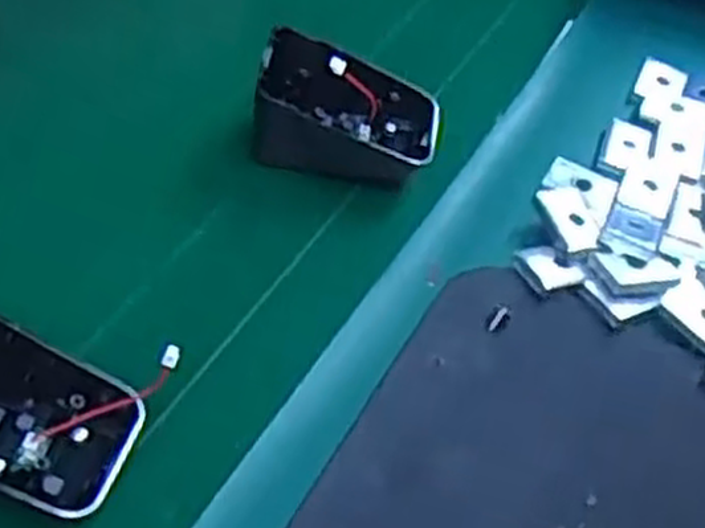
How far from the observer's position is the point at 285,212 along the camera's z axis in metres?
0.38

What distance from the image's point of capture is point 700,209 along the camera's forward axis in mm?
383

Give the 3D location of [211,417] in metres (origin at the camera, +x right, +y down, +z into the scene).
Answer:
(-0.045, 0.049, 0.328)

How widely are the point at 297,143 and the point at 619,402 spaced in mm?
146

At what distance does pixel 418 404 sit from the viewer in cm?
30.9

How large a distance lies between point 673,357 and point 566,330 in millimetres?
38

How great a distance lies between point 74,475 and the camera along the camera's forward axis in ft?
0.94

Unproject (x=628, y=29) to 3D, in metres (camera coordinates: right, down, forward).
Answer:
(0.131, -0.111, 0.484)

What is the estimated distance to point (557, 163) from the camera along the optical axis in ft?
1.29

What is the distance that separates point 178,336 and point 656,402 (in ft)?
0.52

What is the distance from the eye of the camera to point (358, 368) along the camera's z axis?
0.33 metres

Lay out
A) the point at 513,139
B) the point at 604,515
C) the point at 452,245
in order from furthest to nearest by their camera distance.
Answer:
the point at 513,139 > the point at 452,245 > the point at 604,515

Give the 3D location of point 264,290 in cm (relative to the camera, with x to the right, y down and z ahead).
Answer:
(-3.1, 0.9, 35.8)

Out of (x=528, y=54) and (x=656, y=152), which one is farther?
(x=528, y=54)

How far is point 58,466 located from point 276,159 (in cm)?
14.7

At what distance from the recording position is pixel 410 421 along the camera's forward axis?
0.30m

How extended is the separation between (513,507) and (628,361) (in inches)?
2.93

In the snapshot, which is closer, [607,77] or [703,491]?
[703,491]

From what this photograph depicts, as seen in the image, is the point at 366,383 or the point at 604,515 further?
the point at 366,383

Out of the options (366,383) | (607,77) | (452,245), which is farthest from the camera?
(607,77)

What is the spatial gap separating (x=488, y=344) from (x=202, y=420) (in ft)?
0.31

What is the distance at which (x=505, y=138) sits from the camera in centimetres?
40.7

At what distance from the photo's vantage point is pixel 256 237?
37.4cm
